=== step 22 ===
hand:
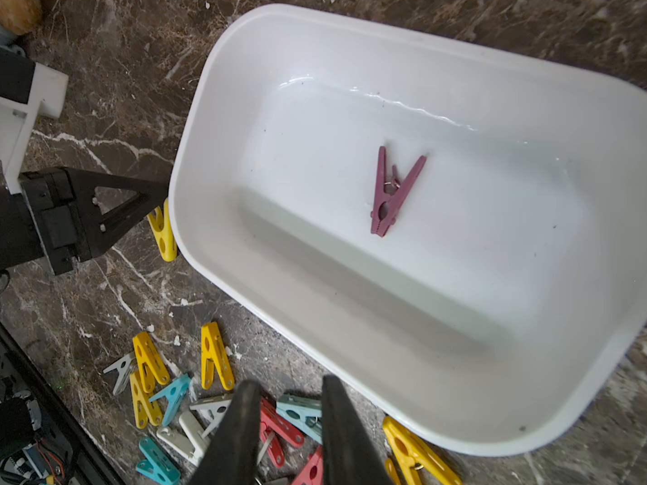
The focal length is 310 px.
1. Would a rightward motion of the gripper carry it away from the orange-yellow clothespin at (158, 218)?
Yes
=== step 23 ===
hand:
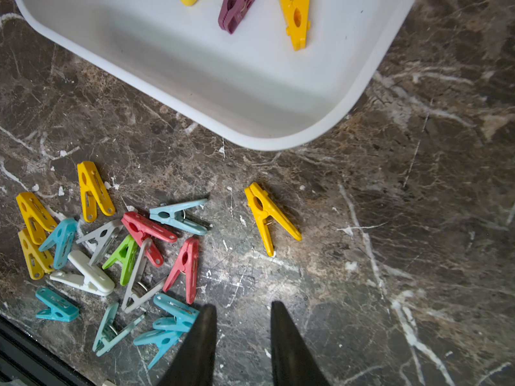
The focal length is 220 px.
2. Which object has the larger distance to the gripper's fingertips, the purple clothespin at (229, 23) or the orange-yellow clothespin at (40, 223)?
orange-yellow clothespin
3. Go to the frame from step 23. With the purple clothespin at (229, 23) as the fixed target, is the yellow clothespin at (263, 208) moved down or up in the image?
up
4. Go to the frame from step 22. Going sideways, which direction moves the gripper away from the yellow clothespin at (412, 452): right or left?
left
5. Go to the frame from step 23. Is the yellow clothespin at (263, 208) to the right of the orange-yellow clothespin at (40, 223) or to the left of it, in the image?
right
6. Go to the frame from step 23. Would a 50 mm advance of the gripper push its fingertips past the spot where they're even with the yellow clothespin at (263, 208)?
No
